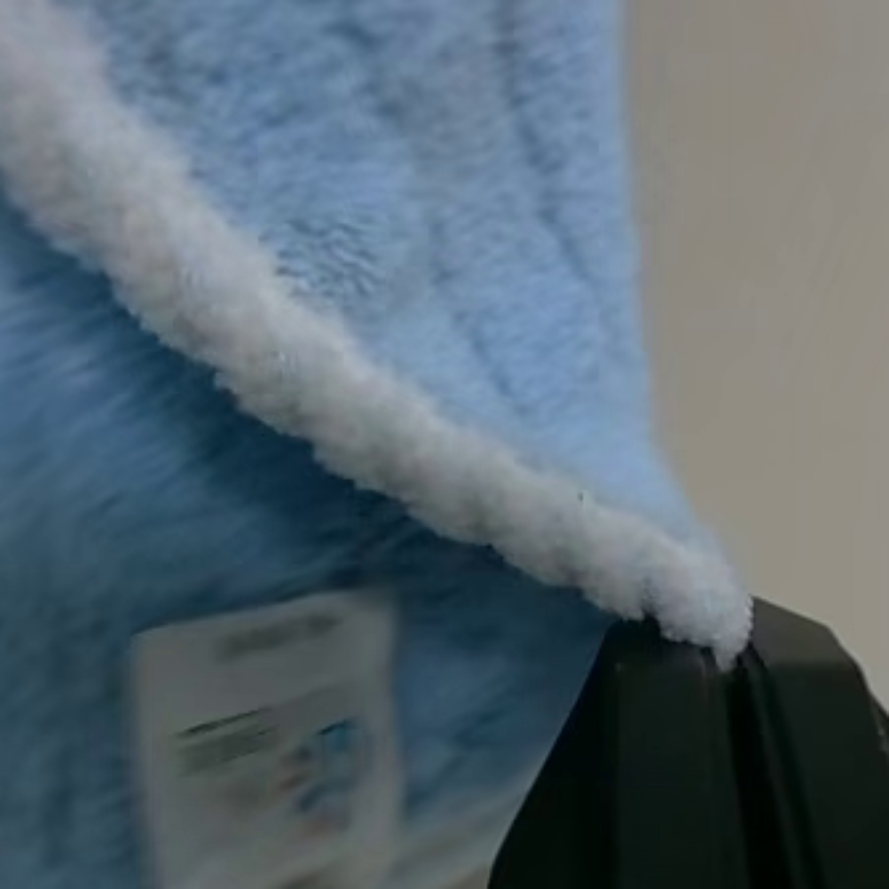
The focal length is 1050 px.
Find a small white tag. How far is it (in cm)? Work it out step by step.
Location: (264, 706)
Endpoints: (143, 778), (398, 758)
Span in the image = √((398 − 143)² + (778 − 758)²) = 256 px
Real span ≈ 2.1 cm
Distance from the camera = focal length × real span ÷ span in the image = 1050 × 2.1 ÷ 256 = 8.6 cm
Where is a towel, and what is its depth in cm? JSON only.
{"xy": [163, 334], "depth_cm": 6.8}
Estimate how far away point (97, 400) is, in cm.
6.8
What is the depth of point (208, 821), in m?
0.08
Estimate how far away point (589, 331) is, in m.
0.10
